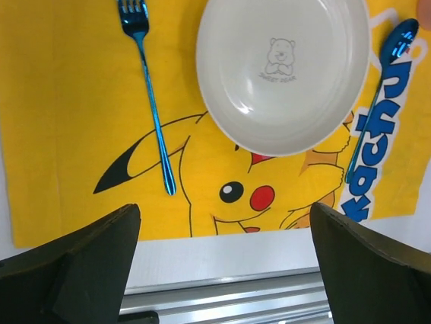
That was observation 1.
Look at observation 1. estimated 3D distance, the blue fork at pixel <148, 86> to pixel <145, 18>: 5.8 centimetres
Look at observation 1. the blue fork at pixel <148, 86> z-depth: 28.2 centimetres
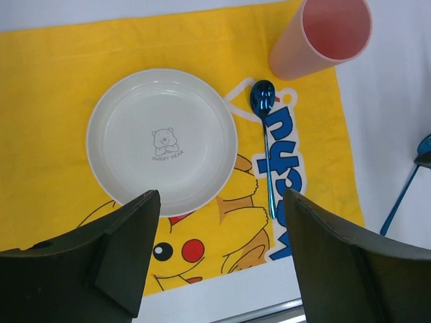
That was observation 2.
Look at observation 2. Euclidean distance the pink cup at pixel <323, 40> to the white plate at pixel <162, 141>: 26.3 centimetres
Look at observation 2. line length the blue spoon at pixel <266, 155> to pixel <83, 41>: 30.3 centimetres
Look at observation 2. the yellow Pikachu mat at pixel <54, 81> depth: 34.6 centimetres
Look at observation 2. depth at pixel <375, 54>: 43.9 centimetres
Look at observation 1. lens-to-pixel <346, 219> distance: 11.3 centimetres
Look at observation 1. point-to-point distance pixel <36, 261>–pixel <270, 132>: 28.5 centimetres
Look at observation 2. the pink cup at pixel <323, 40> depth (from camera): 35.8 centimetres
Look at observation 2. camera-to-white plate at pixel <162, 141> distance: 37.2 centimetres
